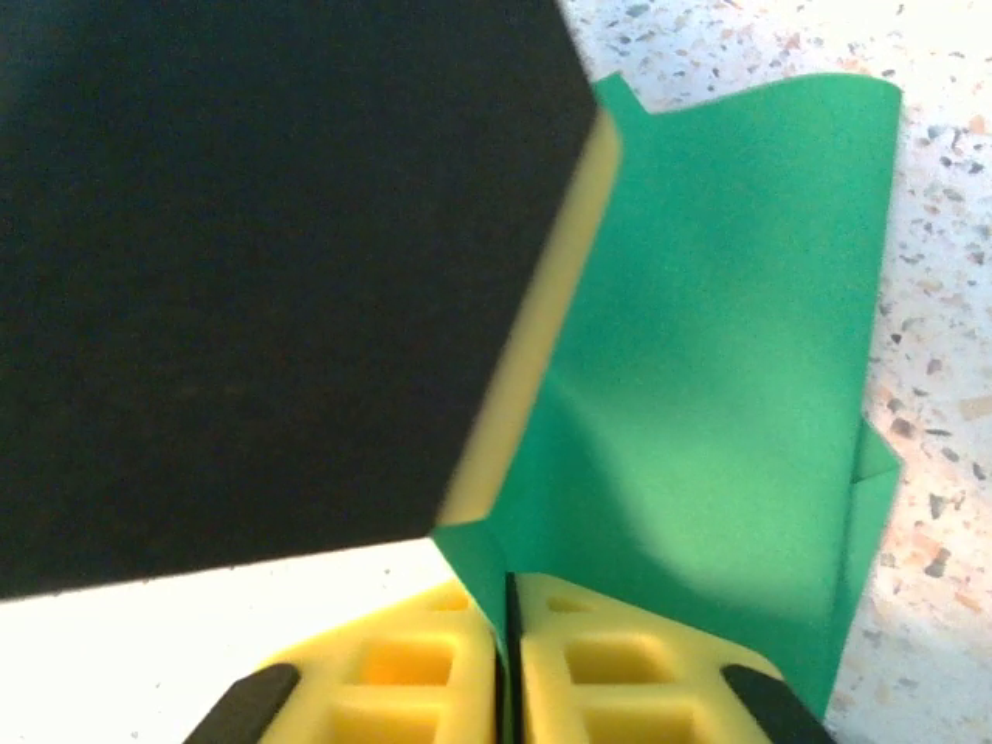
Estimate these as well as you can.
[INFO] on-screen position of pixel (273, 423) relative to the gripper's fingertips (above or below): above
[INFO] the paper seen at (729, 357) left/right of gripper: right
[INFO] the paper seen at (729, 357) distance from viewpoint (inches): 4.1
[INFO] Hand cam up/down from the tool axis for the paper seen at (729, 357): up
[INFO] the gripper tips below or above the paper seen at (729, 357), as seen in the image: below
